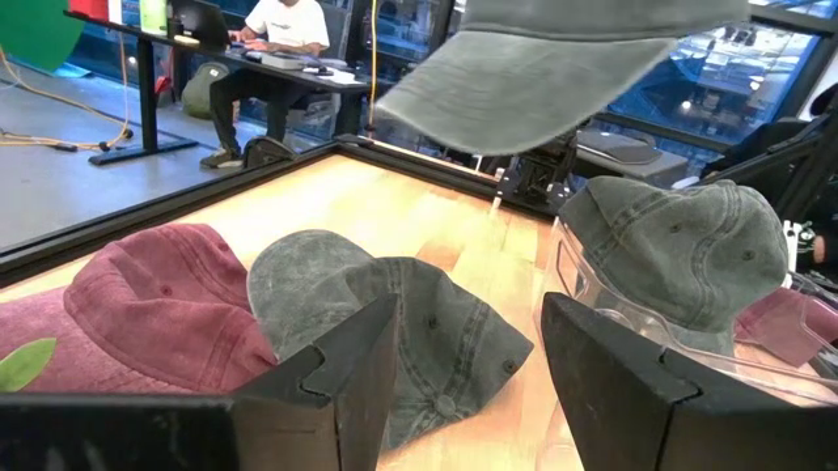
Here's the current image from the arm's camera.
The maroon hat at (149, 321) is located 21 cm from the end effector's fingertips.
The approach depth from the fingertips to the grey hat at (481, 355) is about 16 cm.
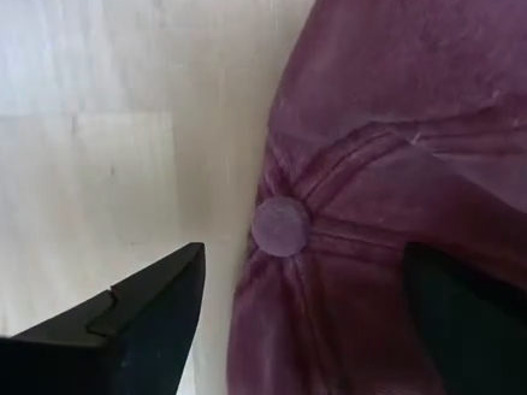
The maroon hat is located 5 cm from the end effector's fingertips.
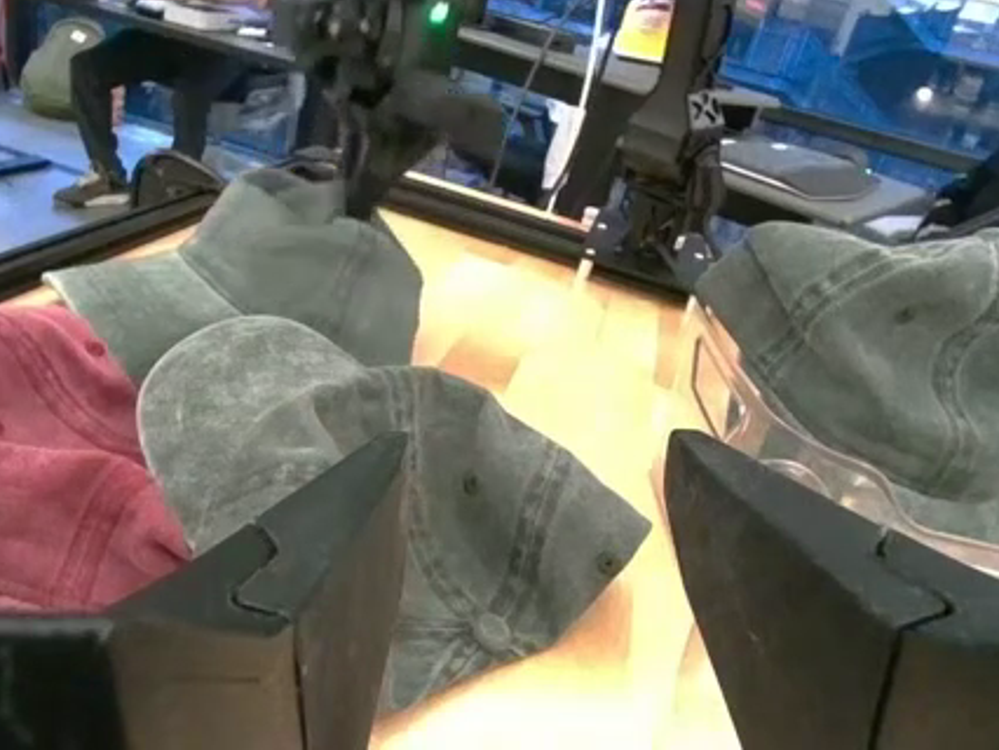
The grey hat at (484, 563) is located 22 cm from the end effector's fingertips.
